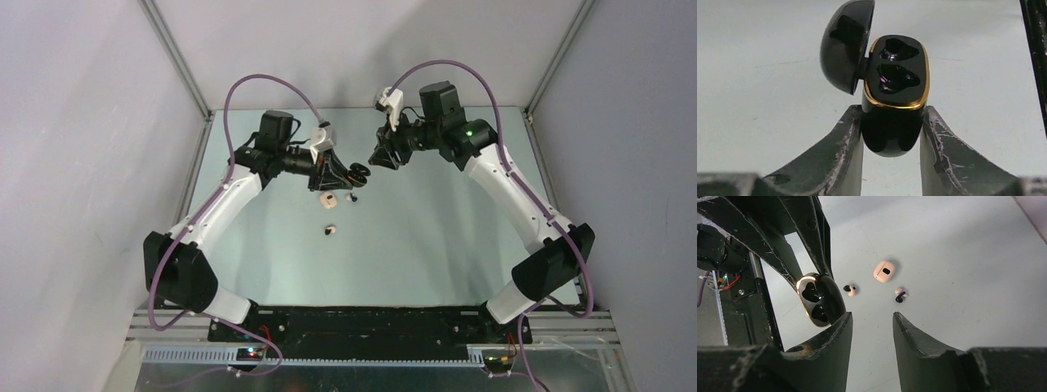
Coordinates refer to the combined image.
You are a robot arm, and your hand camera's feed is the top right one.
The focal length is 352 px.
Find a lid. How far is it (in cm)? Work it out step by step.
Location: (847, 41)
Edges: (821, 40), (865, 47)
Apparent span = sqrt((865 - 821)**2 + (47 - 40)**2) = 45 px
True span ~ 1.5 cm
Distance = focal length * true span / apparent span = 352 * 1.5 / 45 = 11.7 cm
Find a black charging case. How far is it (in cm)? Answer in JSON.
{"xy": [896, 74], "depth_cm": 12.0}
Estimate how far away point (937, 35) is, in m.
0.471
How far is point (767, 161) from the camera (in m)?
0.377
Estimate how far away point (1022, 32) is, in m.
0.490
